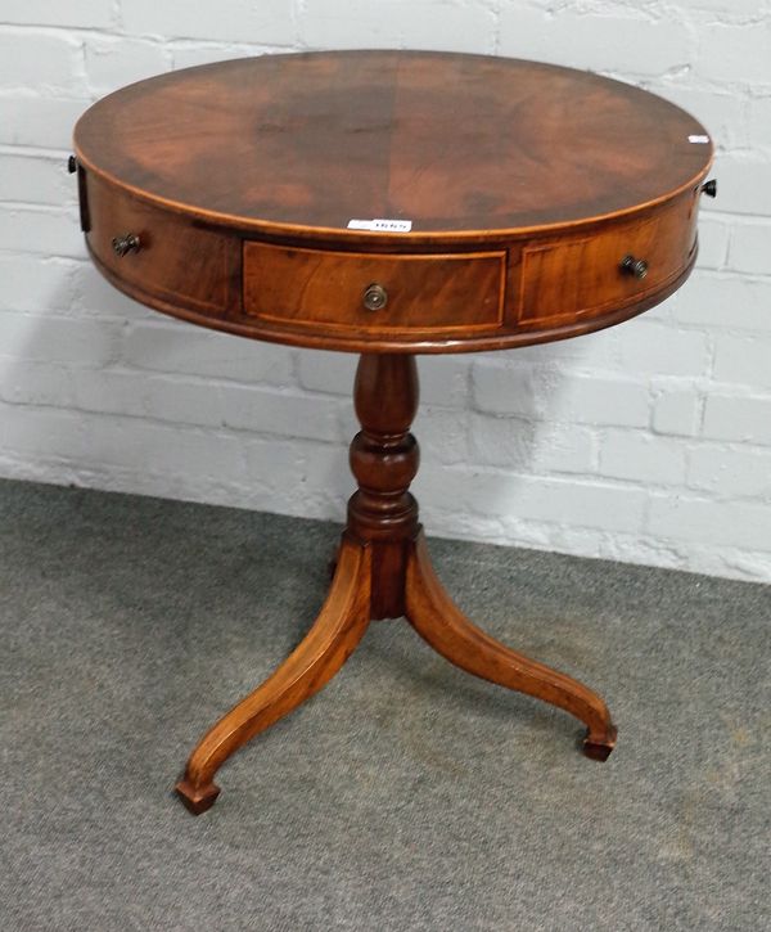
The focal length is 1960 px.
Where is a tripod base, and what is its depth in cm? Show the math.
Location: (384, 591)
Edge pixels: (203, 811), (411, 360)
Apparent size = sqrt((411 - 203)^2 + (811 - 360)^2) = 497 px
Actual size ≈ 54.3 cm
Depth = focal length * actual size / apparent size = 1960 * 54.3 / 497 = 214.1 cm
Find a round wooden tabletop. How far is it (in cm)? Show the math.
Location: (395, 144)
Edge pixels: (76, 139), (708, 149)
Apparent size = sqrt((708 - 76)^2 + (149 - 139)^2) = 632 px
Actual size ≈ 60.9 cm
Depth = focal length * actual size / apparent size = 1960 * 60.9 / 632 = 188.9 cm
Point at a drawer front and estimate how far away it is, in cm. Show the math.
Location: (374, 288)
Edge pixels: (246, 283), (503, 293)
Apparent size = sqrt((503 - 246)^2 + (293 - 283)^2) = 257 px
Actual size ≈ 22.7 cm
Depth = focal length * actual size / apparent size = 1960 * 22.7 / 257 = 173.1 cm
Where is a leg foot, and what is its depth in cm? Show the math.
Location: (289, 676)
Edge pixels: (184, 802), (369, 548)
Apparent size = sqrt((369 - 184)^2 + (802 - 548)^2) = 314 px
Actual size ≈ 34.3 cm
Depth = focal length * actual size / apparent size = 1960 * 34.3 / 314 = 214.1 cm
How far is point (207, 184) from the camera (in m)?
1.776
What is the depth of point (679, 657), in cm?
233.5
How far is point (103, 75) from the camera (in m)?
2.339
